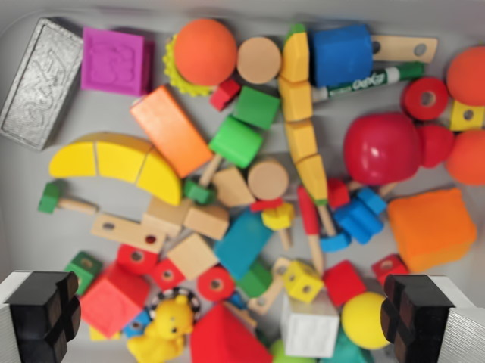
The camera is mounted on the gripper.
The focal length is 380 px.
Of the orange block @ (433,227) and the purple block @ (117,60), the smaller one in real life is the purple block.
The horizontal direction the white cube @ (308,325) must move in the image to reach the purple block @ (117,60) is left.
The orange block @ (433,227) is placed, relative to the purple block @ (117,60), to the right in this shot.
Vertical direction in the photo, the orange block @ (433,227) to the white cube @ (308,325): down.
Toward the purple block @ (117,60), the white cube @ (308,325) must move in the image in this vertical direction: up.
